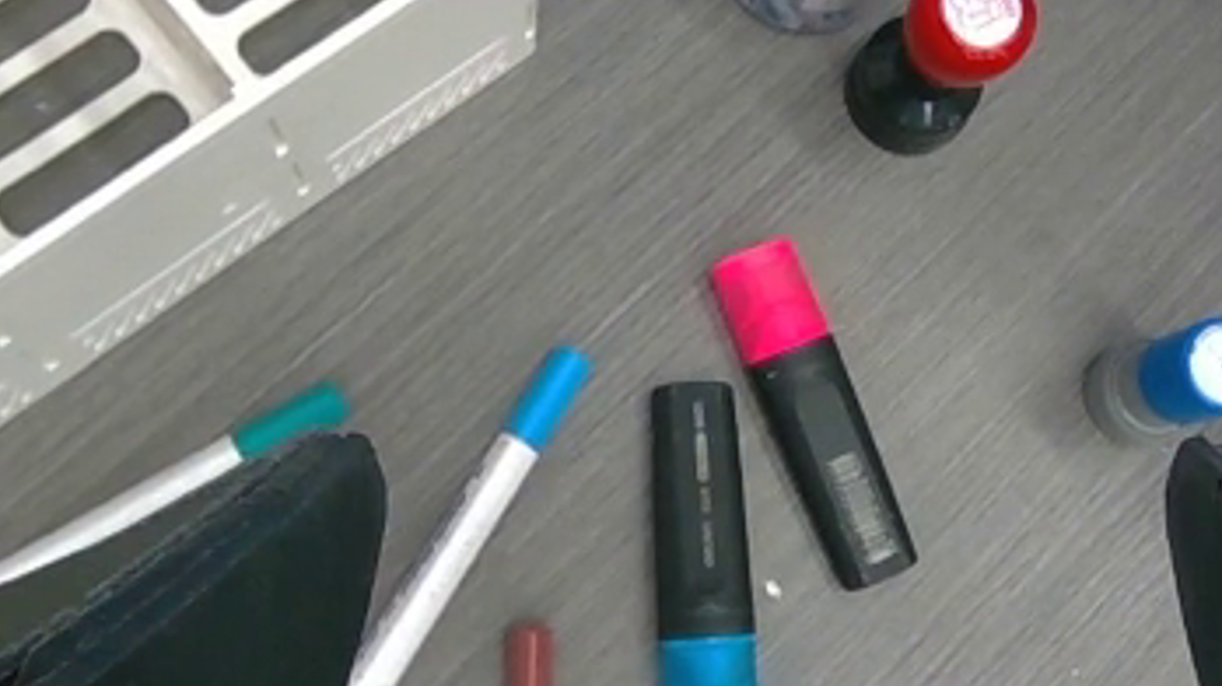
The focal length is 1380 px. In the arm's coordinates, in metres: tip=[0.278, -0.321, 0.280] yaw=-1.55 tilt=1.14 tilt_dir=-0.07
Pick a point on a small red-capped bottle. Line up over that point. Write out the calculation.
Small red-capped bottle: pixel (926, 64)
Going straight down, the gripper lands at: (611, 579)
Offset right in the picture ≈ 0.079 m
Offset up in the picture ≈ 0.137 m
Picture right, in the arm's axes = (cos(yaw), sin(yaw)) = (cos(-1.55), sin(-1.55)) = (0.021, -1.000)
Picture up, in the arm's axes = (-sin(yaw), cos(yaw)) = (1.000, 0.021)
Move = offset right · picture right + offset up · picture up = 0.079 · (0.021, -1.000) + 0.137 · (1.000, 0.021) = (0.139, -0.076) m
New position = tip + move = (0.278, -0.321) + (0.139, -0.076) = (0.417, -0.397) m
Distance to move = √(0.139² + (-0.076)²) = 0.158 m
Lined up before the move (within 0.02 m)? 0.158 ≥ 0.02, so no
